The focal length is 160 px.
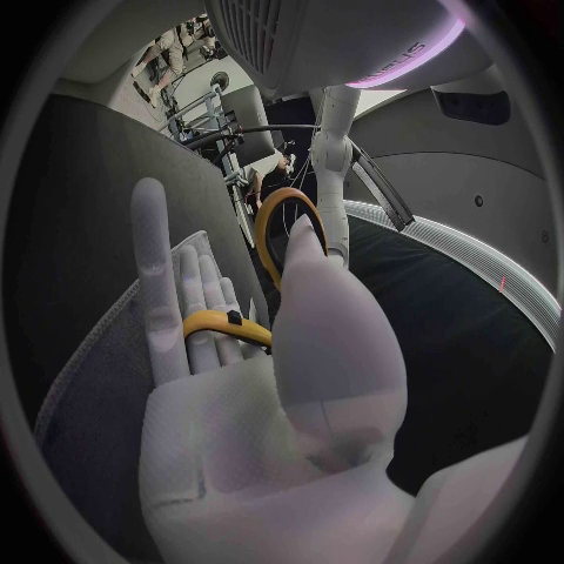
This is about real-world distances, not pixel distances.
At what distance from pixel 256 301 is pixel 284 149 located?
182.3 cm

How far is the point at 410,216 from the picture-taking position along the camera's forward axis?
1.781ft

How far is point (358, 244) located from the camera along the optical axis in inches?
70.68

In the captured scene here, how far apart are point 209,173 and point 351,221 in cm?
244.7

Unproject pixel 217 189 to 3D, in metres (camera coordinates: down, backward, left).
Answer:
(-0.233, -0.451, 0.192)

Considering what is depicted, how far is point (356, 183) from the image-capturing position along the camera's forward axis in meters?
1.992

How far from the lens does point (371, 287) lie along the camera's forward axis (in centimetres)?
125.8

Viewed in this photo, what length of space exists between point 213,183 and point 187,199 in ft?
0.749

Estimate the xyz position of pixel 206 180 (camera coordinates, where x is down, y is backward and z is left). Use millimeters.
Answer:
(-210, -355, 187)

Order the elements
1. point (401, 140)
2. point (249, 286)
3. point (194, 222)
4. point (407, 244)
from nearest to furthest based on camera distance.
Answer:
point (194, 222) < point (249, 286) < point (401, 140) < point (407, 244)

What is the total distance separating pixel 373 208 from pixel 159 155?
7.781ft

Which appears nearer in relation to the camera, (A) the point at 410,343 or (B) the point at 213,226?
(B) the point at 213,226

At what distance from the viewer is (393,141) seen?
108.7 cm

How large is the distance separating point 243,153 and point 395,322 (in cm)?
158.3

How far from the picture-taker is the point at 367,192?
1.866m

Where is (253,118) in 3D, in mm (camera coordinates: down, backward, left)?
(-1098, -1051, 210)

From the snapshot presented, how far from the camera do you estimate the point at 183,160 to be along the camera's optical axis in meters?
0.238

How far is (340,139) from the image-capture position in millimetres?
328

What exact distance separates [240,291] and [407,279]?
1.439 metres

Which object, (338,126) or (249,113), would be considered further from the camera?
(249,113)

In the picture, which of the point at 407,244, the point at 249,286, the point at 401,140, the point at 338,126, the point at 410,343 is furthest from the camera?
the point at 407,244

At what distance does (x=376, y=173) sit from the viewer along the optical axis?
1.863ft

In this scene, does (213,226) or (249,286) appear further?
(249,286)
